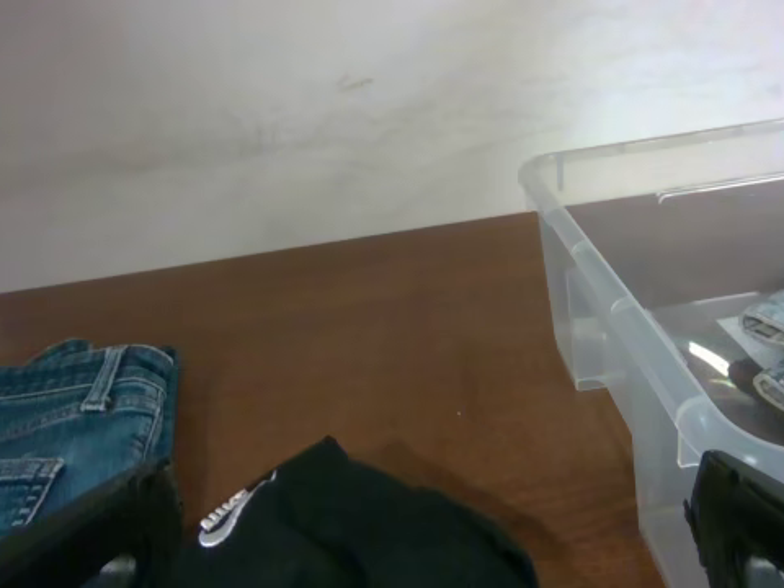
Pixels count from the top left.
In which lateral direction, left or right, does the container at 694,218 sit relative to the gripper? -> right
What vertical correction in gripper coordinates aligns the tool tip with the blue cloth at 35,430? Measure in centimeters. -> down 14.9 centimeters
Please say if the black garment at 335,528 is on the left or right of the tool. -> left
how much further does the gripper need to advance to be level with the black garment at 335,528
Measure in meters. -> about 0.097 meters
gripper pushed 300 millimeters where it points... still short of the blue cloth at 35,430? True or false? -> false
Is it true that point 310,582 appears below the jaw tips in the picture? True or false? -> true
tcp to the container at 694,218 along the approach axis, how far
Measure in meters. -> about 0.282 meters
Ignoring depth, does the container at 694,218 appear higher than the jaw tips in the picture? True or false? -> true
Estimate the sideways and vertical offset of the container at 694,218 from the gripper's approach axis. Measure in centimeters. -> right 17.6 centimeters; down 4.0 centimeters
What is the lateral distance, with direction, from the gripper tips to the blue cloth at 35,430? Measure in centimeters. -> left 25.5 centimeters
